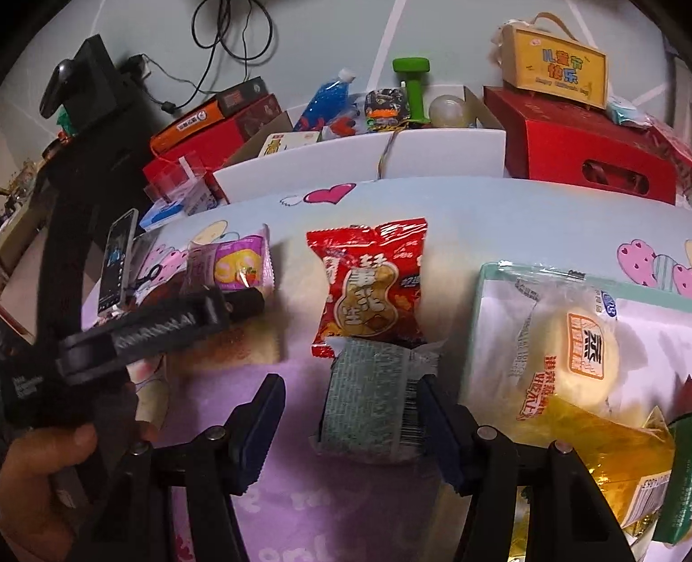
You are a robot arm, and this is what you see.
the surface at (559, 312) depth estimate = 4.1 in
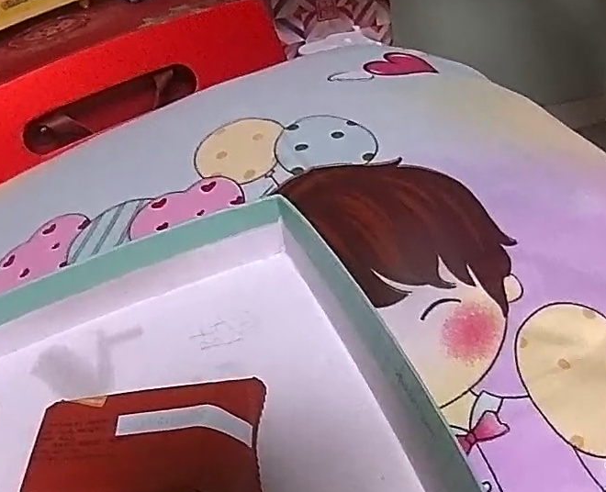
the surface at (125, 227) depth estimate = 11.6 in
